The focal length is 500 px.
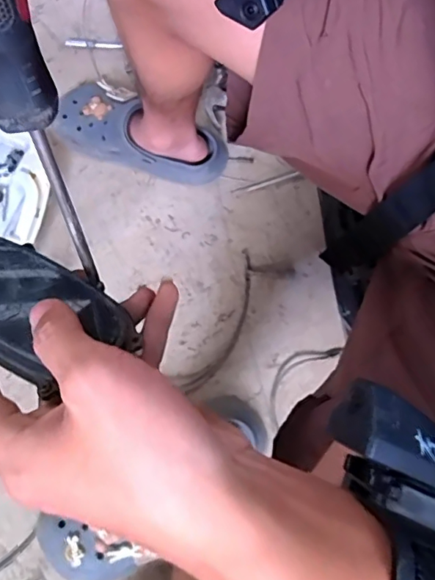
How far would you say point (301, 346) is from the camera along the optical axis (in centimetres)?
70.3

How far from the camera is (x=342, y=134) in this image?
387mm

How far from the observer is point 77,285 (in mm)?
255

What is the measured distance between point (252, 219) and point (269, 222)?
0.025m

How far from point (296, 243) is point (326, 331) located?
12.3 cm

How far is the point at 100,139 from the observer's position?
66.0cm

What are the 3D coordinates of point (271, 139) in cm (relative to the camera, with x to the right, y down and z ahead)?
(5.0, -14.0, 44.1)

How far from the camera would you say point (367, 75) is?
347 millimetres

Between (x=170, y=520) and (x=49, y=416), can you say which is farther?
(x=49, y=416)

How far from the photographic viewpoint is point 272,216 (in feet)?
2.376

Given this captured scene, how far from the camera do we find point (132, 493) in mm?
190

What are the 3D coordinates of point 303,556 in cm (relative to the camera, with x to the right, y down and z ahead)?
(2.7, 8.3, 19.2)

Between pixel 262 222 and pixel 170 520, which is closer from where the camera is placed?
pixel 170 520

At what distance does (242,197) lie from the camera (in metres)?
0.725

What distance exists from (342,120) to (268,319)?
369 mm

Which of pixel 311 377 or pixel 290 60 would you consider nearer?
pixel 290 60

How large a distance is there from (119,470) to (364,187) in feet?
1.077

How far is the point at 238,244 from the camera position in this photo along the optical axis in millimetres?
715

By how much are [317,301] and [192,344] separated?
180mm

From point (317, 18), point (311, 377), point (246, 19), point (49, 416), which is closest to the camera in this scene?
point (49, 416)

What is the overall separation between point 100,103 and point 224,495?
0.602 m

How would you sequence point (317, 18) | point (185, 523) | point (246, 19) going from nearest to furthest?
point (185, 523), point (246, 19), point (317, 18)

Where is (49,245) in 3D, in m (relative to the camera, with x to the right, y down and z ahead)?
(-0.240, -0.067, 0.701)
